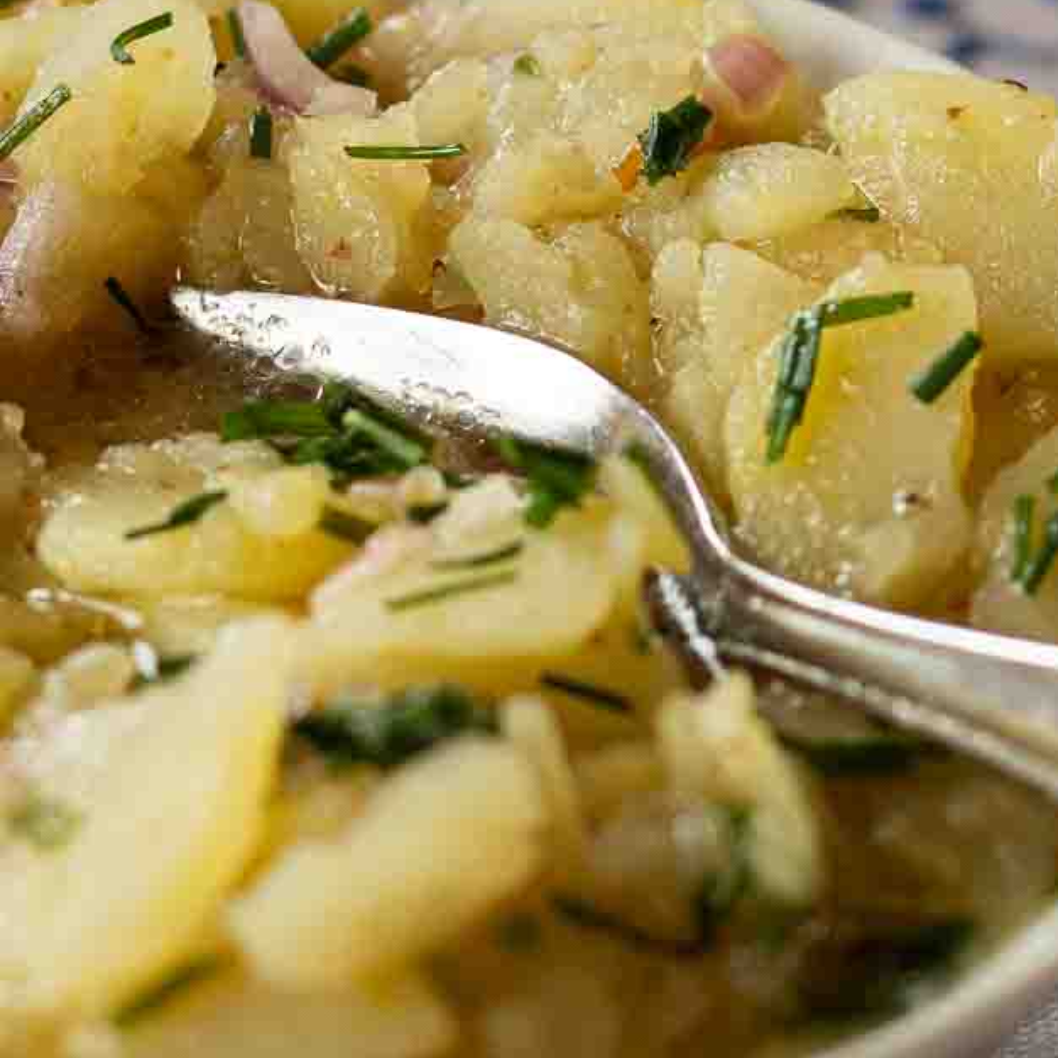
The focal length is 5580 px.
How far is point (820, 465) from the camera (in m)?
0.553
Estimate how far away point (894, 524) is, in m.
0.550
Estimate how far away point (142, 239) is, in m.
0.591
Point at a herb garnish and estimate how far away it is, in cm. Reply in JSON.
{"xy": [392, 724], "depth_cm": 50.6}
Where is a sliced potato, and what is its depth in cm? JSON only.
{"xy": [1014, 212], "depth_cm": 58.3}
